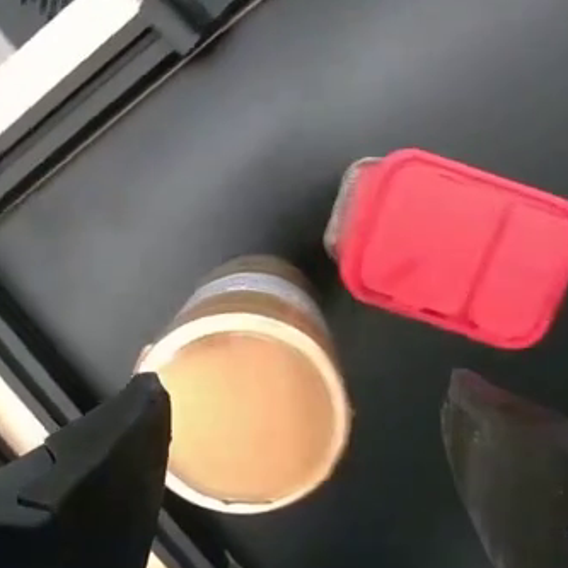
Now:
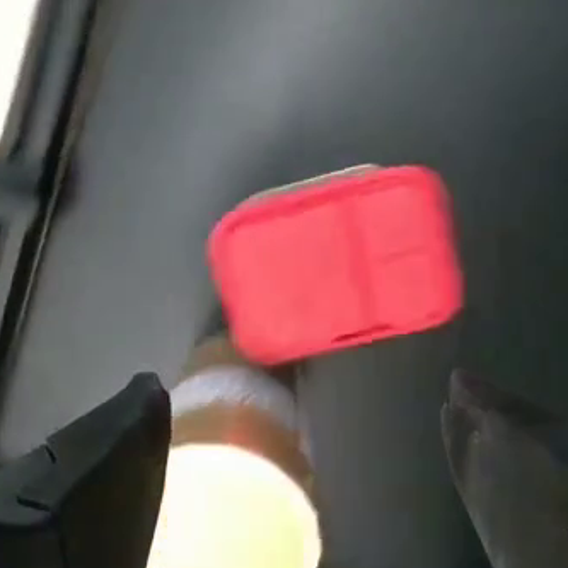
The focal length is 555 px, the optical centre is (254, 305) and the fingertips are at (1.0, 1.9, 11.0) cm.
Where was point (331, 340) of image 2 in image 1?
[419, 308]
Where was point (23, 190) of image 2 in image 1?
[188, 17]
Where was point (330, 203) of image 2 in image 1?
[496, 195]
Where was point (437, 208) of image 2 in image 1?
out of view
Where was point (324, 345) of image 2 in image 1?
[409, 309]
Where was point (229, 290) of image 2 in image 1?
[364, 220]
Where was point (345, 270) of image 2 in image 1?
[472, 258]
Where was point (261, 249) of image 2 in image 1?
[415, 197]
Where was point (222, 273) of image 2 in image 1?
[369, 201]
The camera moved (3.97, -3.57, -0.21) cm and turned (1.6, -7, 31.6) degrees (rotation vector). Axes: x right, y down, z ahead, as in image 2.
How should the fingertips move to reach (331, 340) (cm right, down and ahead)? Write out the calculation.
Match in image 1: (419, 308)
Lens distortion: small
With the camera's turn undone = (419, 308) rotated by (-1.6, 7, -31.6) degrees = (472, 214)
Shift in x = 472 - 331 = 141 px
Pixels from centre = 472 - 254 = 218 px
Depth = (focal length * move right - pixels from centre * move ahead) / shift = (555 * 3.97 - 218 * (-0.21)) / 141 = (2203.35 - (-45.78)) / 141 = 2249.13 / 141 = 16.0 cm
Right of the camera = (x - centre x) * depth / focal length = (331 - 254) * 16.0 / 555 = 2.2 cm
Down from the camera = (y - centre y) * depth / focal length = (340 - 305) * 16.0 / 555 = 1.0 cm
Offset = (right, down, depth) - fingertips = (2.2, 1.0, 16.0) - (1.0, 1.9, 11.0) = (1.2, -0.9, 5.0) cm
Between the fingers? no
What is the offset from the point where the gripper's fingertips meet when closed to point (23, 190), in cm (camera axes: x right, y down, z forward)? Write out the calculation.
Match in image 1: (188, 17)
Lens distortion: small
With the camera's turn undone = (188, 17) rotated by (-1.6, 7, -31.6) degrees = (121, 98)
Shift in x = 121 - 23 = 98 px
Pixels from centre = 121 - 254 = -133 px
Depth = (focal length * move right - pixels from centre * move ahead) / shift = (555 * 3.97 - (-133) * (-0.21)) / 98 = (2203.35 - 27.93) / 98 = 2175.42 / 98 = 22.2 cm
Right of the camera = (x - centre x) * depth / focal length = (23 - 254) * 22.2 / 555 = -9.2 cm
Down from the camera = (y - centre y) * depth / focal length = (190 - 305) * 22.2 / 555 = -4.6 cm
Offset = (right, down, depth) - fingertips = (-9.2, -4.6, 22.2) - (1.0, 1.9, 11.0) = (-10.2, -6.5, 11.2) cm
Between the fingers? no
